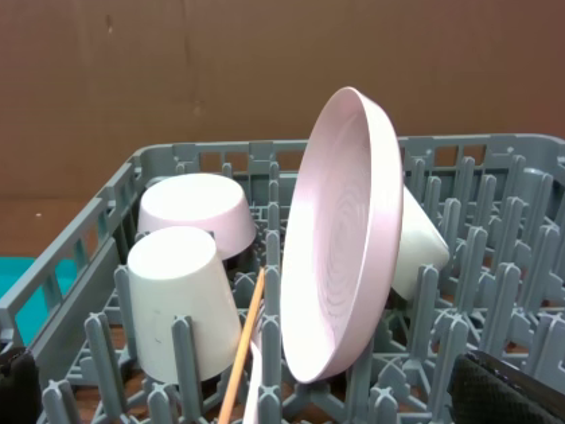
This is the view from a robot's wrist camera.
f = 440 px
How close are the fingertips to the chopstick @ 241,353, distance-wise?

20.8 centimeters

